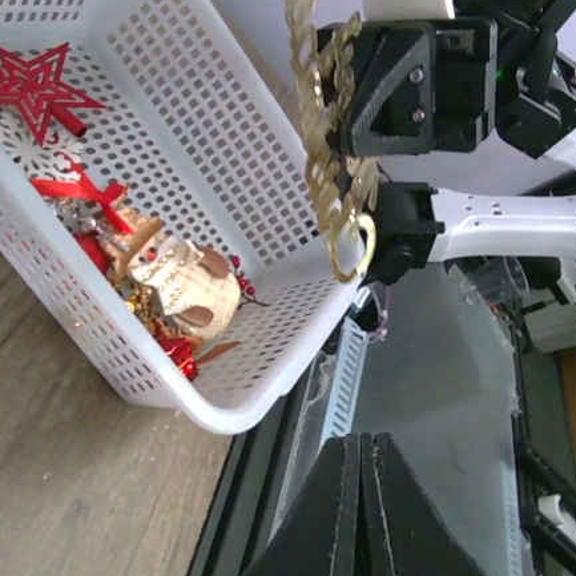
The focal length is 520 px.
end effector lateral offset to the ornament at (29, 85) = Left 9.3 in
wrist image vertical delta from the gripper axis to the ornament at (29, 85) = Up 1.6 in
the ornament at (29, 85) observed depth = 14.6 in
